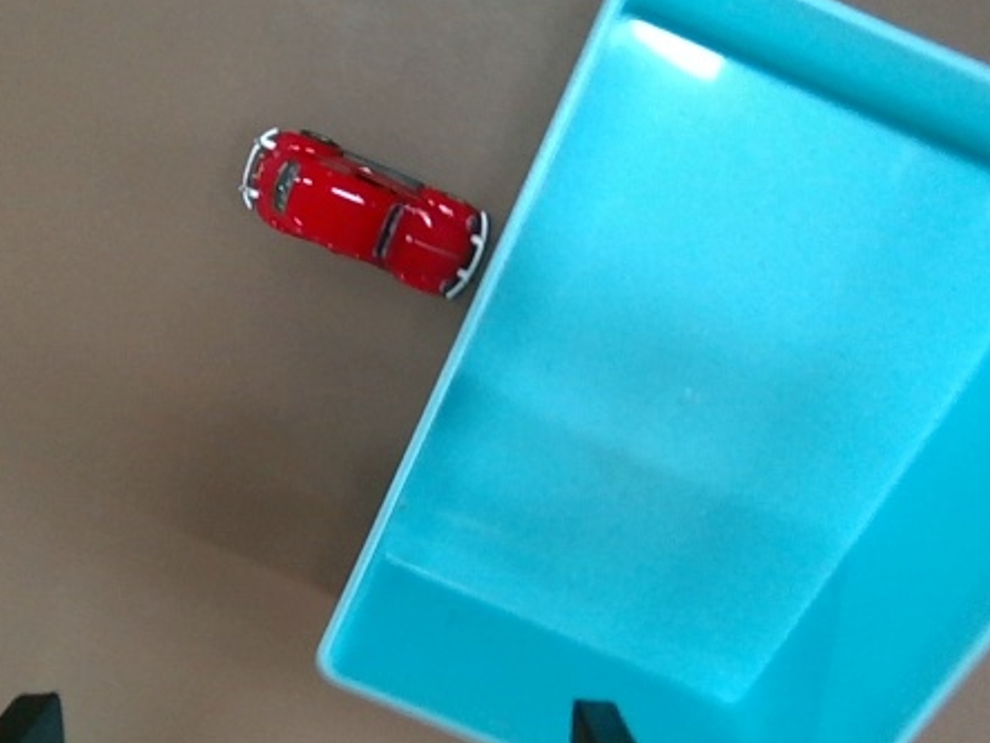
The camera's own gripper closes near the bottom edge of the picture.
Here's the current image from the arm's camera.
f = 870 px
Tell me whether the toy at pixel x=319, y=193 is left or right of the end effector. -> Left
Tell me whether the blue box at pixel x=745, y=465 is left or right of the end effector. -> Right
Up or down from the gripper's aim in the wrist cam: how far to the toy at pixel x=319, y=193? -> Up 12.8 centimeters
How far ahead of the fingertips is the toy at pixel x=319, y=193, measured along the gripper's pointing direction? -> 23.3 centimeters
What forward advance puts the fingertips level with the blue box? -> 26.5 centimeters
